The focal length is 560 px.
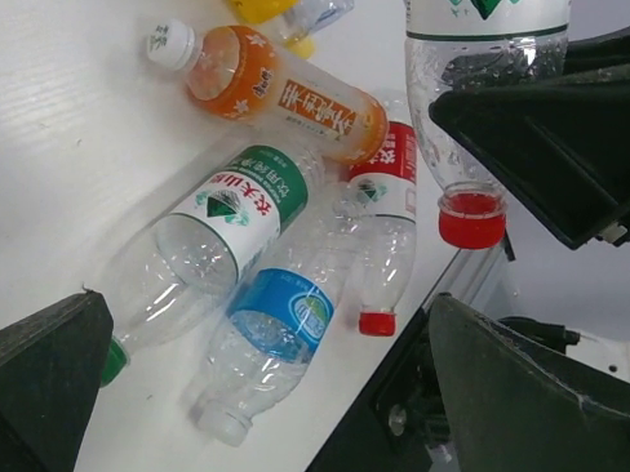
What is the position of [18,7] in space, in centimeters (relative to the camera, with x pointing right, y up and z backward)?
(-17.1, 13.3, -31.4)

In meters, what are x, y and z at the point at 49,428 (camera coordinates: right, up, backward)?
(-0.054, -0.040, -0.111)

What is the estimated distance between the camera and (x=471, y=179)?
0.828ft

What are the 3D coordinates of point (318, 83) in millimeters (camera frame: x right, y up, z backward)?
(2, 115, -422)

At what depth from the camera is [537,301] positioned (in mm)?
847

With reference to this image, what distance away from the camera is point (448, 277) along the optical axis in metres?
0.683

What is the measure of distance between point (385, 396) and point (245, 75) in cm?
33.0

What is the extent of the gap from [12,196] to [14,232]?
2.0 centimetres

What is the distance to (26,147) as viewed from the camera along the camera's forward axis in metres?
0.308

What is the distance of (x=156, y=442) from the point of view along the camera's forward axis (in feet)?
1.143

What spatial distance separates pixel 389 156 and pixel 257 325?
0.207 metres

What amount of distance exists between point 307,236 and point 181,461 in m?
0.187

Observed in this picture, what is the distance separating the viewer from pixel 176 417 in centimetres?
36.2

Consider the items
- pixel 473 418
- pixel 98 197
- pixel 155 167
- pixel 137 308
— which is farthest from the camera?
pixel 155 167

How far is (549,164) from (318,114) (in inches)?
9.16

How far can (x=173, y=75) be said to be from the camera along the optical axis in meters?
0.396

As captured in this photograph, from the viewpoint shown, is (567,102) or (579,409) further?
(567,102)

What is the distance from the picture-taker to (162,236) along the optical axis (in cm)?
33.9

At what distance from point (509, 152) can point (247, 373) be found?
0.224m

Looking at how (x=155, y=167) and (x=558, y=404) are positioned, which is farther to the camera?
(x=155, y=167)

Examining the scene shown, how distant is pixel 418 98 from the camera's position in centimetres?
24.3

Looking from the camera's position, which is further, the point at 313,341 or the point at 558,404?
the point at 313,341

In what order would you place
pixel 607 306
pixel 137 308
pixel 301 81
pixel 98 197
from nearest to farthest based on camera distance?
pixel 137 308, pixel 98 197, pixel 301 81, pixel 607 306
